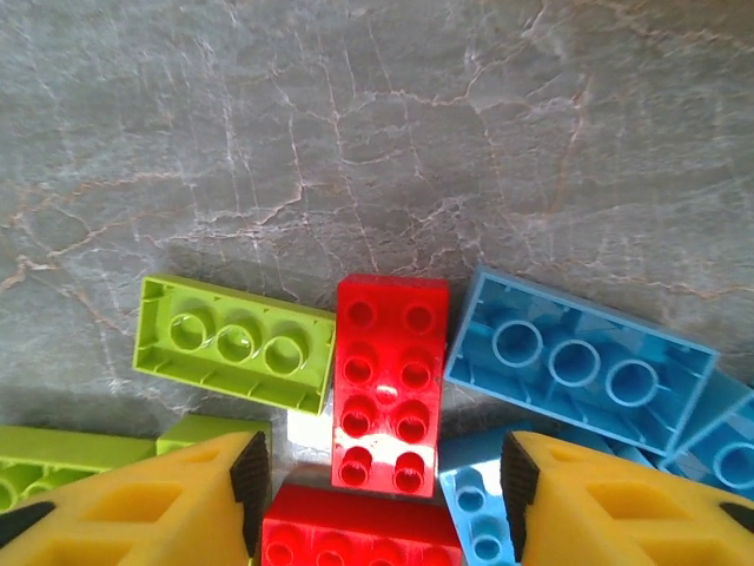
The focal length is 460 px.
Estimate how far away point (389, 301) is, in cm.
13.0
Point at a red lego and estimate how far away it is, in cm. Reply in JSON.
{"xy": [391, 323], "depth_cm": 13.0}
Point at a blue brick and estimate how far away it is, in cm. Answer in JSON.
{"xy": [713, 456], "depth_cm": 12.3}
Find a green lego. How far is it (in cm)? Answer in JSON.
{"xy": [257, 348], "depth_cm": 14.7}
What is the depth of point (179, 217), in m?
0.153
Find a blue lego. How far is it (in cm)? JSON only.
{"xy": [546, 350], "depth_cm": 12.6}
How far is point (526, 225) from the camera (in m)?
0.141
